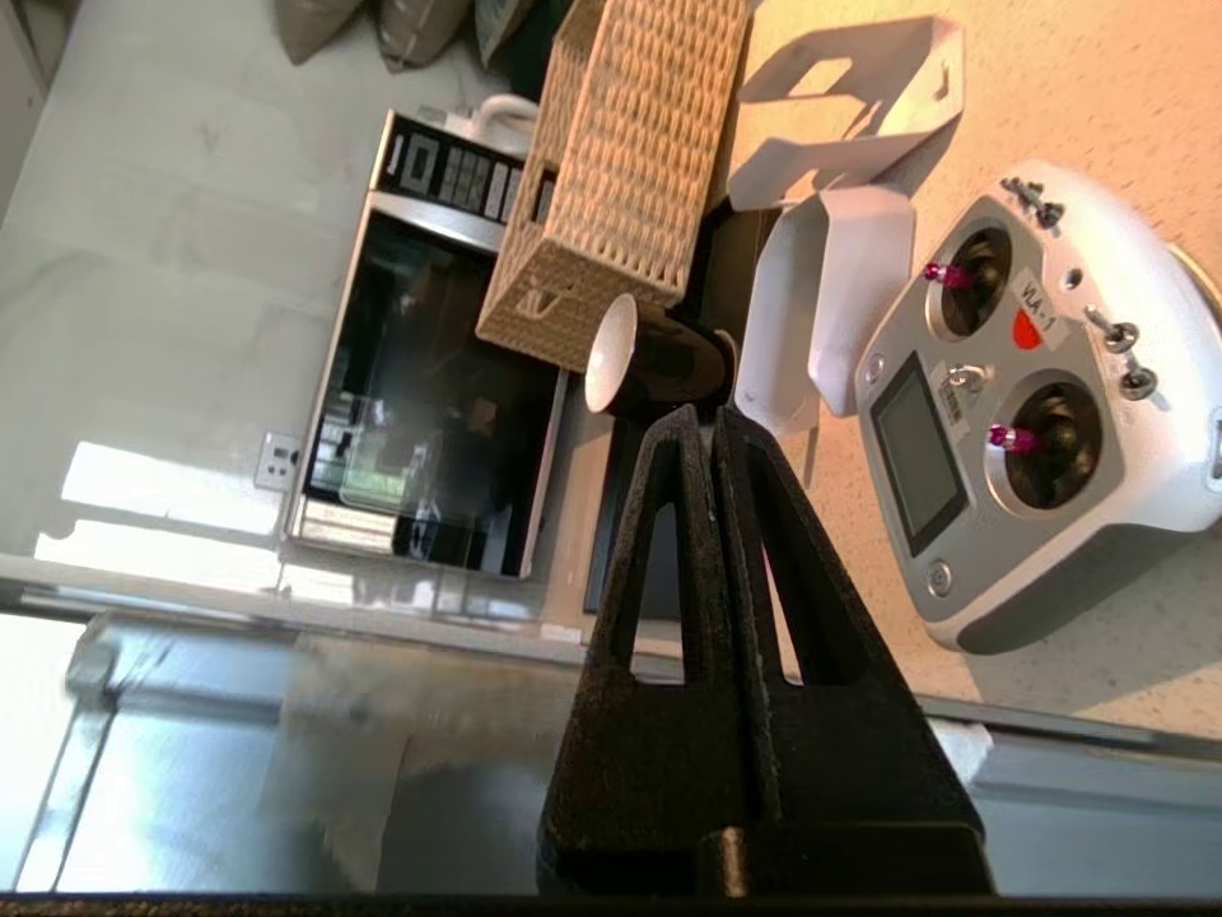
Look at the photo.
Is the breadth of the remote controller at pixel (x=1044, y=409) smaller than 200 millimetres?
yep
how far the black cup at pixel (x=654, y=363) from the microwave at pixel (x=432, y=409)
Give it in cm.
45.3 centimetres
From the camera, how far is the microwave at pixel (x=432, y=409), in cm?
96.9 centimetres
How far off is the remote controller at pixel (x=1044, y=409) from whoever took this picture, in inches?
11.6 inches
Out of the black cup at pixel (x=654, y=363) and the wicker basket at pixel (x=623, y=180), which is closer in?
the black cup
